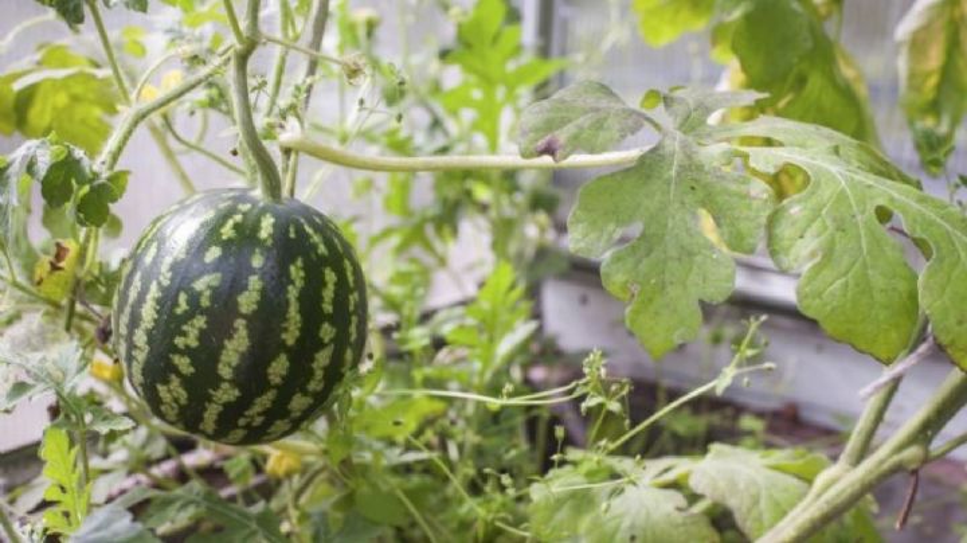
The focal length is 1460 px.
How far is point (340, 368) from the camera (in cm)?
93.0
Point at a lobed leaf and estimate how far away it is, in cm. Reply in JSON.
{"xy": [670, 225], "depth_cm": 84.2}
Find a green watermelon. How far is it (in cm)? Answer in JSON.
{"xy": [239, 316], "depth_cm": 87.5}
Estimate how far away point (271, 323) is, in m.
0.880
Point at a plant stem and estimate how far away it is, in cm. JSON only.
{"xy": [449, 161], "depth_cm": 97.2}
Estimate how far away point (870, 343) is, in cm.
82.0
